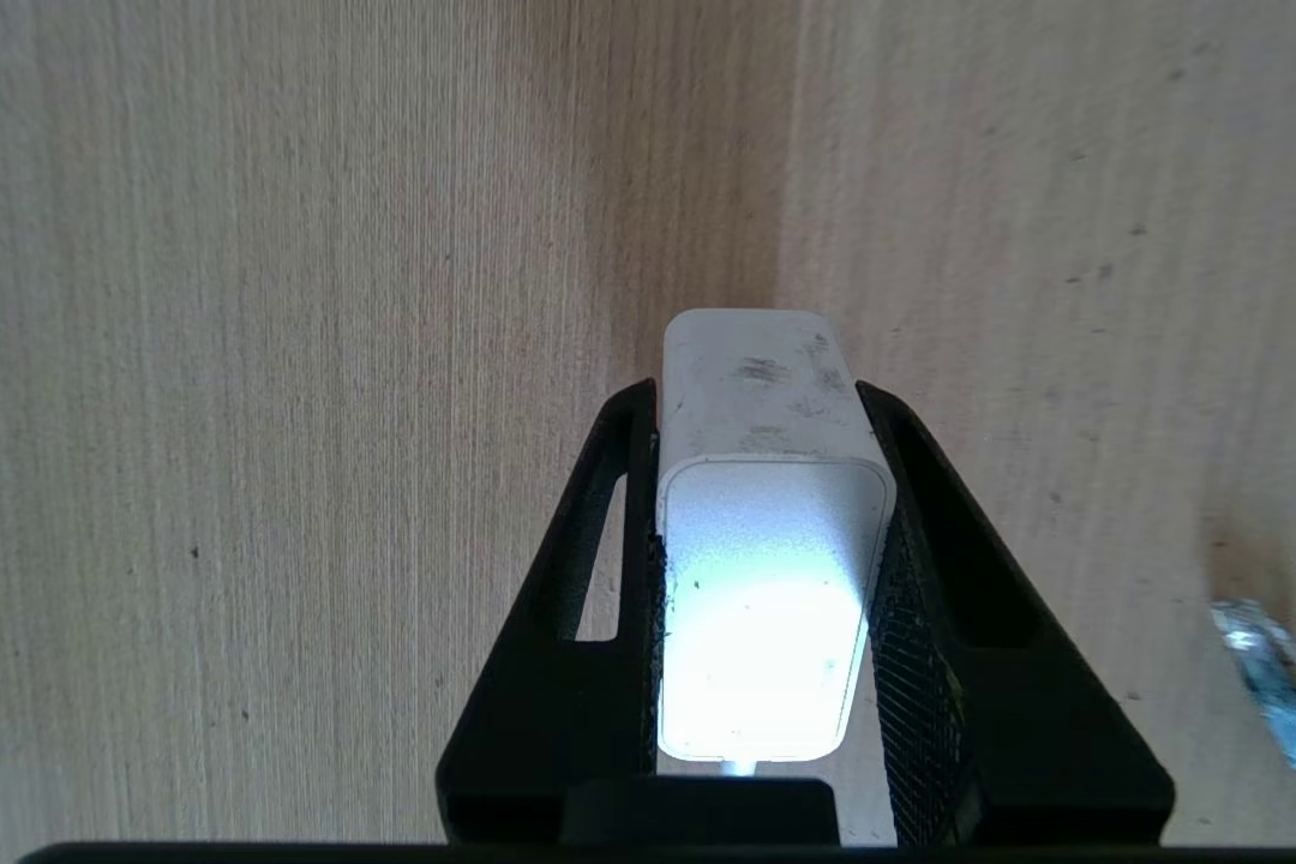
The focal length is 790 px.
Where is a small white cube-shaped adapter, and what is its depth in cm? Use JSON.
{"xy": [774, 508], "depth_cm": 9.8}
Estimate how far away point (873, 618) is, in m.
0.105
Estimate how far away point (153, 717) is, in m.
0.177
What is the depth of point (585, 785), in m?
0.062
